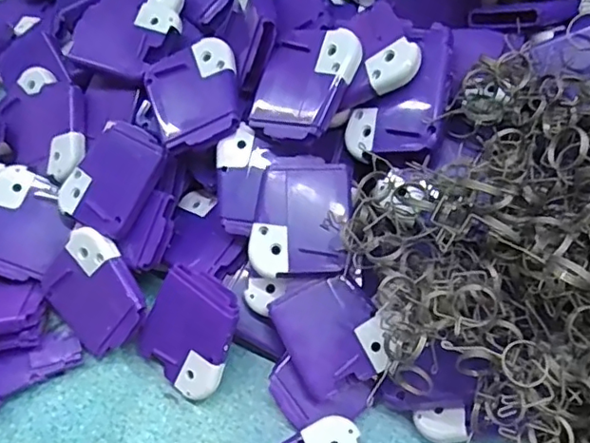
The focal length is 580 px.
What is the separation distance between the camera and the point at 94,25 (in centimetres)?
35.9

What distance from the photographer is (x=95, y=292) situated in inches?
12.58

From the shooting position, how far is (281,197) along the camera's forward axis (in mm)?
297

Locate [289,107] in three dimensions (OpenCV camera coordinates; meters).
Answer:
(-0.003, -0.059, 0.300)

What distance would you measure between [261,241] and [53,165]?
147mm

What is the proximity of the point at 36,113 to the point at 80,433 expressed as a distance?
19.9 centimetres

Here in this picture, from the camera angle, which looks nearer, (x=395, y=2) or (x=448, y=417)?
(x=448, y=417)

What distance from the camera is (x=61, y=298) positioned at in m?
0.33

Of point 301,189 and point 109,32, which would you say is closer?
point 301,189

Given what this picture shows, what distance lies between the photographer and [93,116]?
0.36 metres

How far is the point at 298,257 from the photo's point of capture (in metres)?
0.29

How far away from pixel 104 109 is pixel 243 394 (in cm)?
19.1

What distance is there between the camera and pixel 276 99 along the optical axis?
0.30 meters

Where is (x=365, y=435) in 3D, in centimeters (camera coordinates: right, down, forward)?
(3.7, 11.2, 30.2)

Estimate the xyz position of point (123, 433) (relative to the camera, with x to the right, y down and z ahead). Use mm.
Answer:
(-91, 113, 310)

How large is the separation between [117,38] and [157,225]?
0.388 ft

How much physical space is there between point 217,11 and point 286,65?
0.09 metres

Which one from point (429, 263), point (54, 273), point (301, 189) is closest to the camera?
point (429, 263)

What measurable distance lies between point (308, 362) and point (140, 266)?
107 millimetres

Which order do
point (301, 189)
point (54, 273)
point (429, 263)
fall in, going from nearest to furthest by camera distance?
point (429, 263)
point (301, 189)
point (54, 273)

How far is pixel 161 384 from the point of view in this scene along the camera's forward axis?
323mm

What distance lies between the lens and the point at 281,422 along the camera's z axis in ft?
1.01

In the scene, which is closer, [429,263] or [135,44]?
[429,263]
